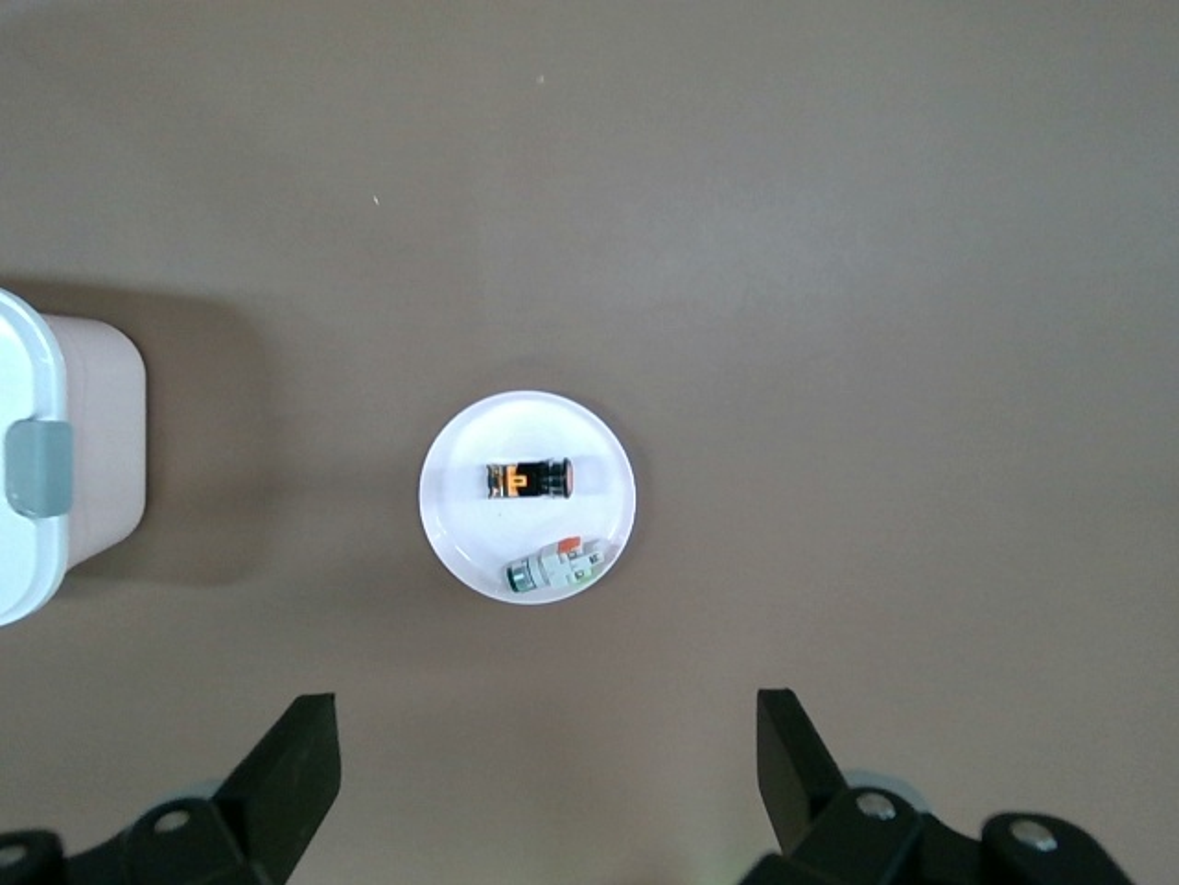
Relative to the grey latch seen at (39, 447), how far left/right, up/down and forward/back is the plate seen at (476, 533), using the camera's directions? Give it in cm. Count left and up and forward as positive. [-26.7, -7.6, 15.4]
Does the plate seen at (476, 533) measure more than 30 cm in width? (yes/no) No
